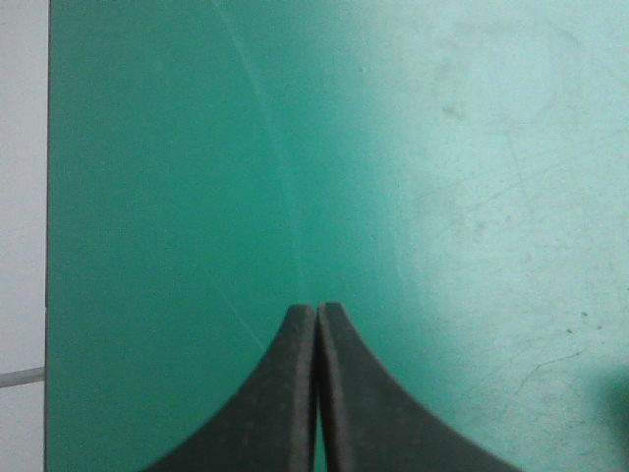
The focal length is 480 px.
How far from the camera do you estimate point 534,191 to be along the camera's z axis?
314mm

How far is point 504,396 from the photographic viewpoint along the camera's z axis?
293 mm

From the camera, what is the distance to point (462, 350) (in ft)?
0.995

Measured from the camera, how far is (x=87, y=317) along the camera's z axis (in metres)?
0.364

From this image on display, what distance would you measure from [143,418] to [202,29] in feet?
0.975

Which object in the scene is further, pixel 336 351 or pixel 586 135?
pixel 586 135

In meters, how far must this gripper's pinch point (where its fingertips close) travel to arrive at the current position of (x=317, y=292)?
0.211

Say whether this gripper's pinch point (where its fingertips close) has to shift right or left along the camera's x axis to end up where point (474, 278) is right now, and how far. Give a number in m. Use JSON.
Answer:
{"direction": "right", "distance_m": 0.102}

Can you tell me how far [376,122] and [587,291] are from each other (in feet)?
0.562

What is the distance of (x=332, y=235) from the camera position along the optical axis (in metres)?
0.336

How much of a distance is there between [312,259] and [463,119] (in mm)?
141

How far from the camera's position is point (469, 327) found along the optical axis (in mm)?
305

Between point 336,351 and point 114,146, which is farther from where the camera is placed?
point 114,146

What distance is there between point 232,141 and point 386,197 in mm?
125

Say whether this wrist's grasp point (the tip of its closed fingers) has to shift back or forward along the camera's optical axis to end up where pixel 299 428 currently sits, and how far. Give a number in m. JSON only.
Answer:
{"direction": "back", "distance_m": 0.052}

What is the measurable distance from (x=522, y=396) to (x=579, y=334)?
50mm

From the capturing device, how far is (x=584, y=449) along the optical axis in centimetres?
27.8

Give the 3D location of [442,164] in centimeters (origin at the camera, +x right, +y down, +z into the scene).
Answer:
(9.0, -3.2, 33.0)

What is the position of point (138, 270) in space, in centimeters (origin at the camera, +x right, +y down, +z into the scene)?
(-12.8, 4.4, 36.3)

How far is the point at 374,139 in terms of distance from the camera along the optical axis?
13.57 inches

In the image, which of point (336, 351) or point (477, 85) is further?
point (477, 85)

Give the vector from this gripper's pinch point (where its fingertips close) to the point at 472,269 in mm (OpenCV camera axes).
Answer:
(102, 6, 192)

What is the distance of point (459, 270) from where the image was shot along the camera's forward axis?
1.028 feet

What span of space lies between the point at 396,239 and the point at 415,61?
13.0cm

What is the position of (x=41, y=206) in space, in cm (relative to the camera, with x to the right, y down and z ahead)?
(-21.6, -0.4, 39.4)
